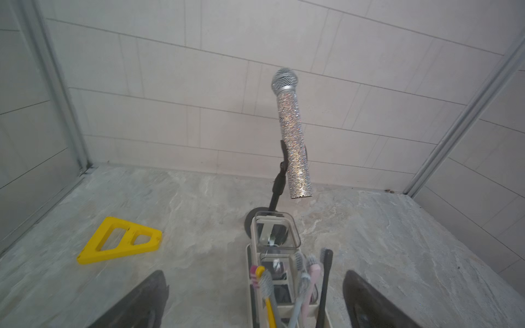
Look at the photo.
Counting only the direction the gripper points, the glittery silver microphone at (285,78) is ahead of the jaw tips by 11.7 inches.
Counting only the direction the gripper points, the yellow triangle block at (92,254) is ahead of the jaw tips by 6.4 inches.
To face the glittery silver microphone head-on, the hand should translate 2.1 inches to the right and 3.2 inches up.
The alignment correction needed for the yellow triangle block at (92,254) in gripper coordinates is 11.2 inches to the left and 7.0 inches down.
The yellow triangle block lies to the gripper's left.
